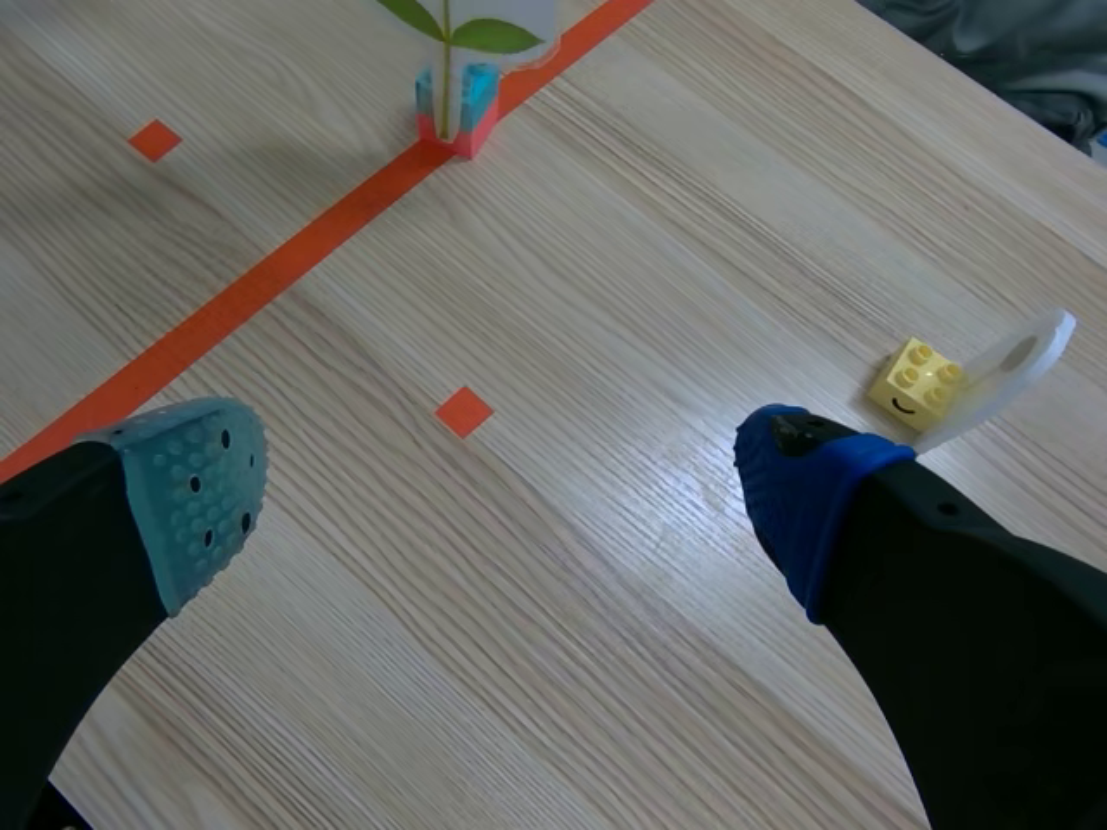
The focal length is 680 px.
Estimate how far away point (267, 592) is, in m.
0.278
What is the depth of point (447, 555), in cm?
29.4
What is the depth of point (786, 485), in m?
0.105
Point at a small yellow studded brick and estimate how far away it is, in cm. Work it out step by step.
Pixel: (917, 384)
Edges: (896, 418), (938, 354)
Size in pixels = √((938 − 896)² + (418 − 354)²) = 77 px
Actual size ≈ 3.9 cm
Depth = focal length × actual size ÷ size in pixels = 680 × 3.9 ÷ 77 = 34.4 cm
